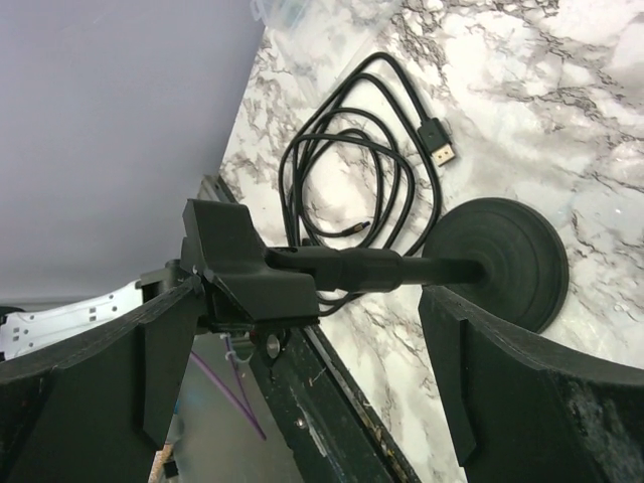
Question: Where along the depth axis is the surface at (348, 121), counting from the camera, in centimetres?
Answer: Somewhere near 42.9 cm.

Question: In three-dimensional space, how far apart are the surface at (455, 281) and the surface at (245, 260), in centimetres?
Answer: Best guess: 16.1 cm.

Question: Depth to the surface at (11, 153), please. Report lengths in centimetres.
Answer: It's 57.2 cm away.

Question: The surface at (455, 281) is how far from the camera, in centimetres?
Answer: Looks like 26.6 cm.

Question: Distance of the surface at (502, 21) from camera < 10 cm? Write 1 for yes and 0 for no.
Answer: 0

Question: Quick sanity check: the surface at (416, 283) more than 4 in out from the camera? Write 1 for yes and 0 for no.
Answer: 1

